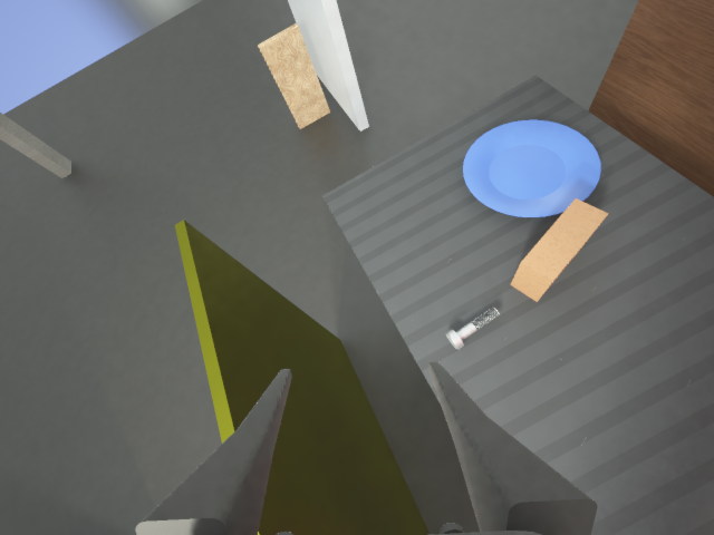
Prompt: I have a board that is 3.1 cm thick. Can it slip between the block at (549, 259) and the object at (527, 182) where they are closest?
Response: no

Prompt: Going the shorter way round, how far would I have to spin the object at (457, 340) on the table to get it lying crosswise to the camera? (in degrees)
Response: about 31 deg

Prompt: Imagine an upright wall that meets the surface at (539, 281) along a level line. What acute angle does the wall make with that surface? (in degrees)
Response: about 1 deg

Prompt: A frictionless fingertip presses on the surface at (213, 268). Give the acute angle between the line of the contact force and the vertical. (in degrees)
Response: about 90 deg

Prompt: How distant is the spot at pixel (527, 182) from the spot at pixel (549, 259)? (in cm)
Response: about 21.1 cm

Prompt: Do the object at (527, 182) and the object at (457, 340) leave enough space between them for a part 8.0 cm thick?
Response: yes

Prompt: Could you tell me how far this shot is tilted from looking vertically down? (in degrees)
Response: about 29 deg

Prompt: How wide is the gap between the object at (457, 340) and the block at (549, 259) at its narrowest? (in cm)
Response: about 5.3 cm

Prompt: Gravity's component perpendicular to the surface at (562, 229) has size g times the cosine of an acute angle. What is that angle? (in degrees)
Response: about 0 deg

